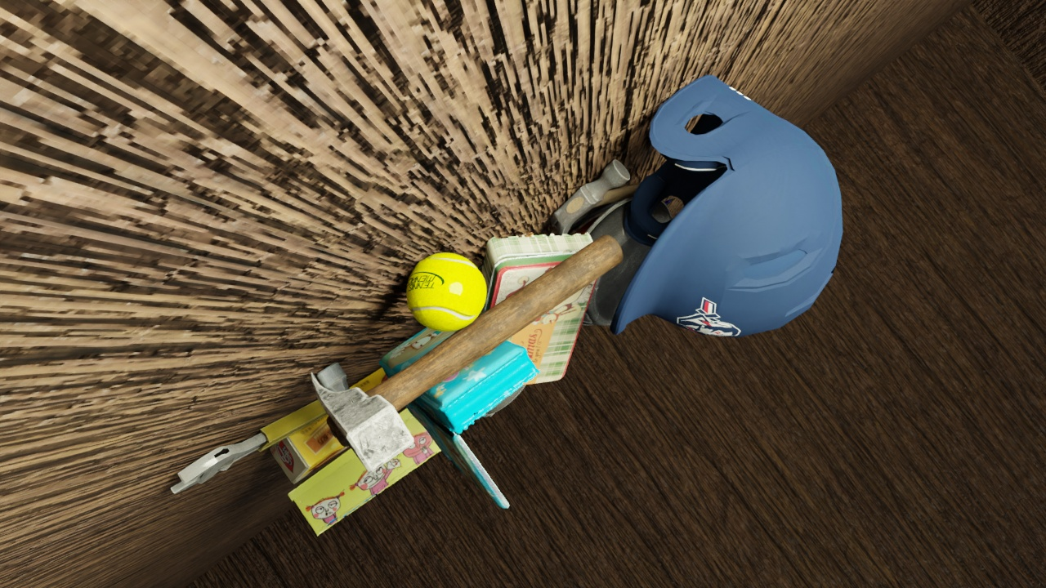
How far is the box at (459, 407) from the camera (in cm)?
74.0
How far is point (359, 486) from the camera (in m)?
1.02
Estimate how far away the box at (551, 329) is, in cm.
80.1
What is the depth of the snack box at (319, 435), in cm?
103.9
